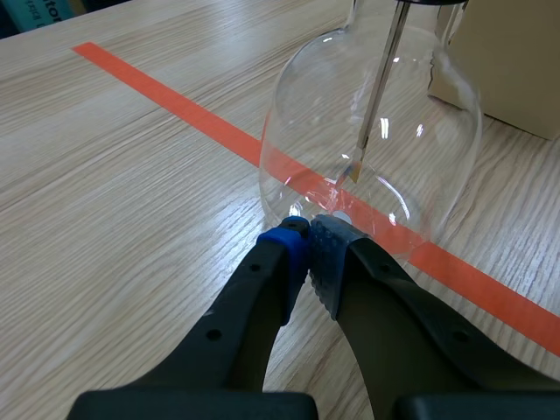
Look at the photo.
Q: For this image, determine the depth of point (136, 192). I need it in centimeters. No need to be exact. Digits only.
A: 20
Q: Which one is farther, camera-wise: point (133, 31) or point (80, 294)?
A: point (133, 31)
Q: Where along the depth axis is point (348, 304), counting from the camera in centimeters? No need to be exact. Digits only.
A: 10
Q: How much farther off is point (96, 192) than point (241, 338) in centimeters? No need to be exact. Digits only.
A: 13
